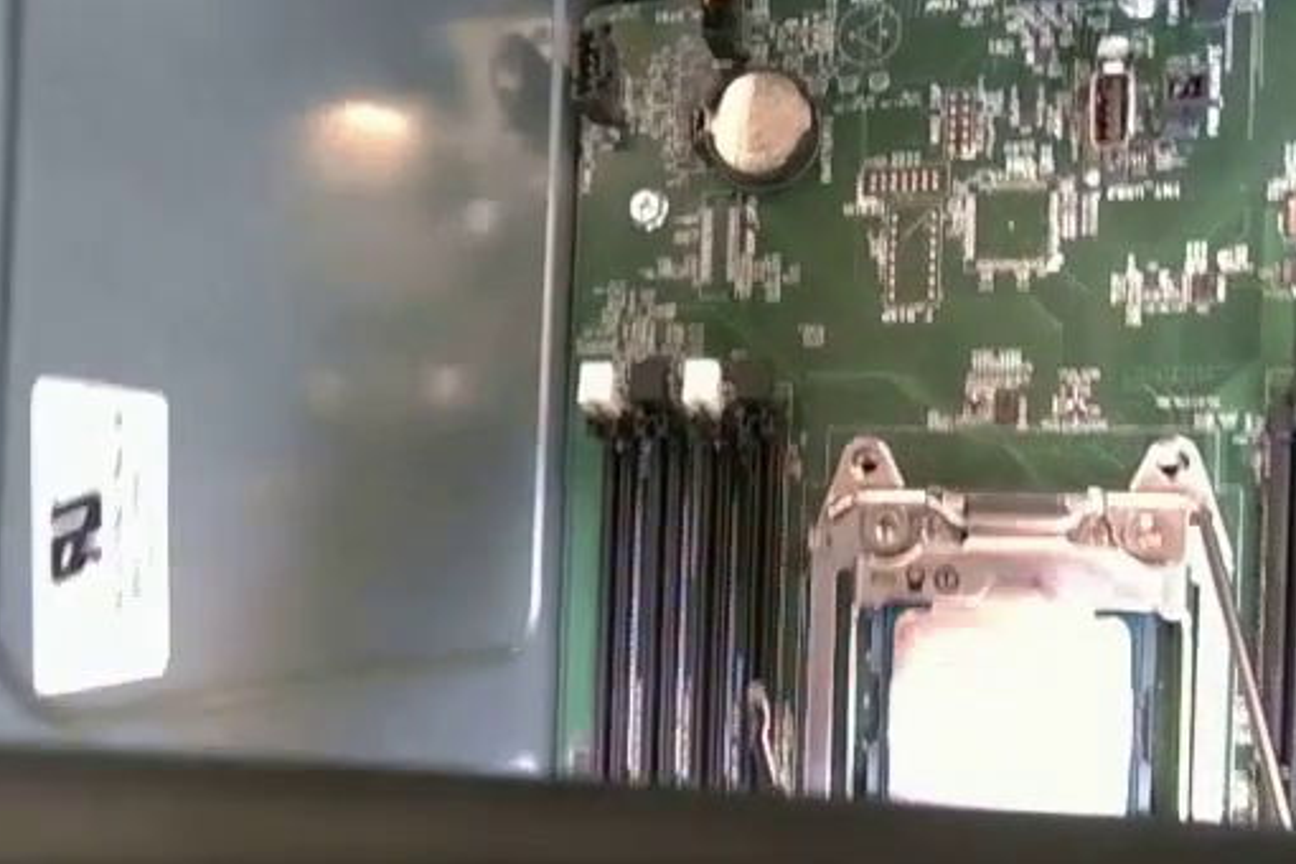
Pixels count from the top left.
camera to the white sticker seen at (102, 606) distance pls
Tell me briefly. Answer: Depth: 103 mm.
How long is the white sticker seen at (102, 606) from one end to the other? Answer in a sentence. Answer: That's around 31 mm.
